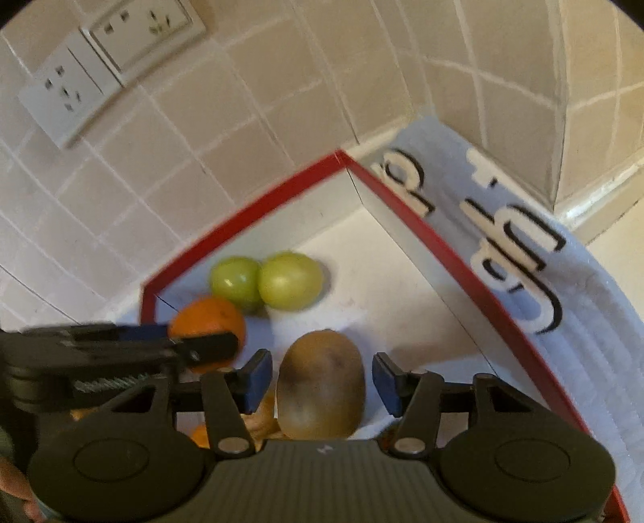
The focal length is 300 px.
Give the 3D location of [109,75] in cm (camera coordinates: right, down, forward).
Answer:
(-18.0, -17.6, 15.9)

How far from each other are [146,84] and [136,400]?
256 millimetres

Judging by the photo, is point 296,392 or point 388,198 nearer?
point 296,392

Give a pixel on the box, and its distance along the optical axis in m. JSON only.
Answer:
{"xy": [241, 225], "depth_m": 0.250}

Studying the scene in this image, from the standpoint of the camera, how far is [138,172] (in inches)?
9.48

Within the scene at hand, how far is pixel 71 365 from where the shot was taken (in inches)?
3.29

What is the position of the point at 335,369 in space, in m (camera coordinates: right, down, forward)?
(0.005, 0.034, 0.117)

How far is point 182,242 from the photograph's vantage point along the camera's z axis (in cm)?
31.5

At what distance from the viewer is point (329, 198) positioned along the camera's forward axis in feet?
0.853

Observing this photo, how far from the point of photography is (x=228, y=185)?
0.288 m

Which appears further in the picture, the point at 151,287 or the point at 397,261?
the point at 151,287

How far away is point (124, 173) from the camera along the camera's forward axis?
0.235 m

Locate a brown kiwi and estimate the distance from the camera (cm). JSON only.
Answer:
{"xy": [319, 386], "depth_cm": 11.4}

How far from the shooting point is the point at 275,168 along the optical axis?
292 millimetres

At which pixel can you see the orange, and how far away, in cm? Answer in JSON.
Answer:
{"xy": [209, 317], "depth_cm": 18.9}

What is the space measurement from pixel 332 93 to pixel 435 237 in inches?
7.74

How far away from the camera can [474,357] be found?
0.165 m

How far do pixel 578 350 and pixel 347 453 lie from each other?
0.560 feet

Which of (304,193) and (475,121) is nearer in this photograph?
(475,121)

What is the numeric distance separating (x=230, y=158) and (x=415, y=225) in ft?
0.649
